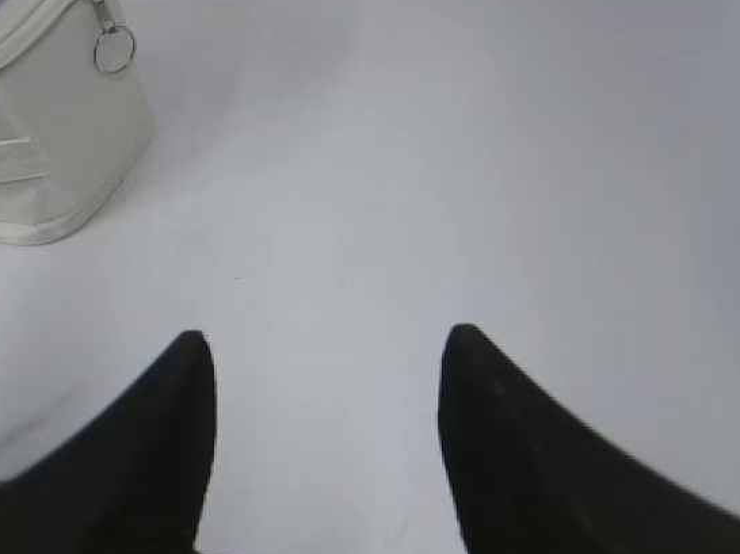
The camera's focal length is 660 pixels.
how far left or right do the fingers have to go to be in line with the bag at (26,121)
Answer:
About 14.6 cm to the left, I think.
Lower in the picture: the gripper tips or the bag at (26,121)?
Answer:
The gripper tips are lower in the picture.
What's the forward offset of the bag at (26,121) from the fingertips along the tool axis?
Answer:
The bag at (26,121): 23.2 cm.
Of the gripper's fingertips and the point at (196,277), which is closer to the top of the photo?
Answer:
The point at (196,277) is closer to the top edge than the gripper's fingertips.
